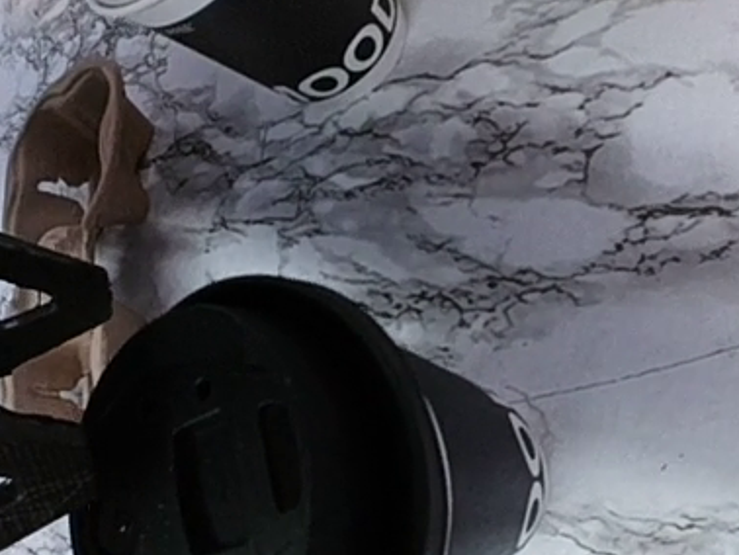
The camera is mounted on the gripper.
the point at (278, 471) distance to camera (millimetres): 102
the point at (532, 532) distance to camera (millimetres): 194
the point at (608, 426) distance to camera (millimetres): 194
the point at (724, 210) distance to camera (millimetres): 189
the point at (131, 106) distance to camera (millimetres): 329
